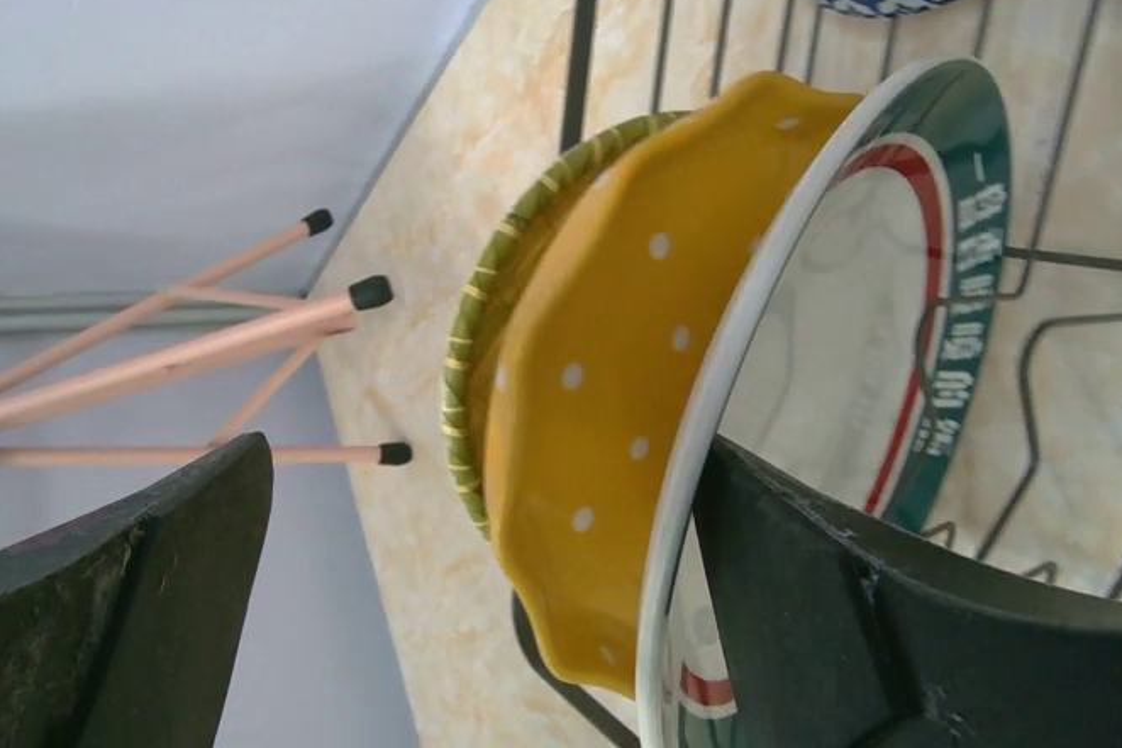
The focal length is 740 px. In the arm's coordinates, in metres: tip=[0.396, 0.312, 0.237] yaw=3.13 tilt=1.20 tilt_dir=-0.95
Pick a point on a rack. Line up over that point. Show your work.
Rack: pixel (1116, 311)
Spot straight below the gripper: (806, 414)
Offset right in the image ≈ 0.042 m
Offset up in the image ≈ 0.030 m
Image right, in the arm's axes = (cos(yaw), sin(yaw)) = (cos(3.13), sin(3.13)) = (-1.000, 0.012)
Image up, in the arm's axes = (-sin(yaw), cos(yaw)) = (-0.012, -1.000)
Move = offset right × image right + offset up × image up = 0.042 × (-1.000, 0.012) + 0.030 × (-0.012, -1.000) = (-0.042, -0.029) m
Target = tip + move = (0.396, 0.312) + (-0.042, -0.029) = (0.354, 0.283) m
Length of the move = √((-0.042)² + (-0.029)²) = 0.051 m
Already lined up (within 0.02 m)? 0.051 ≥ 0.02, so no
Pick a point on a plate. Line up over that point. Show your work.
Plate: pixel (892, 226)
Spot straight below the gripper: (806, 414)
Offset right in the image ≈ 0.016 m
Offset up in the image ≈ 0.053 m
Image right, in the arm's axes = (cos(yaw), sin(yaw)) = (cos(3.13), sin(3.13)) = (-1.000, 0.012)
Image up, in the arm's axes = (-sin(yaw), cos(yaw)) = (-0.012, -1.000)
Move = offset right × image right + offset up × image up = 0.016 × (-1.000, 0.012) + 0.053 × (-0.012, -1.000) = (-0.017, -0.053) m
Target = tip + move = (0.396, 0.312) + (-0.017, -0.053) = (0.379, 0.259) m
Length of the move = √((-0.017)² + (-0.053)²) = 0.056 m
Already lined up (within 0.02 m)? 0.056 ≥ 0.02, so no
